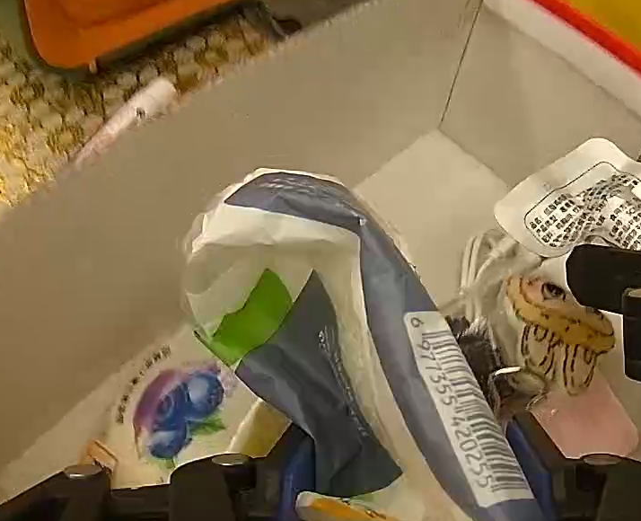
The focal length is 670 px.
Q: What depth does the camera see the blue-white bag at 351,316 at in centimetres? Tell me briefly. (Use "not visible" if it's out of view.)
A: In this image, the depth of the blue-white bag at 351,316 is roughly 11.9 centimetres.
Q: quick q: the point at 390,318 under 20 centimetres from the cam? (yes/no)
A: yes
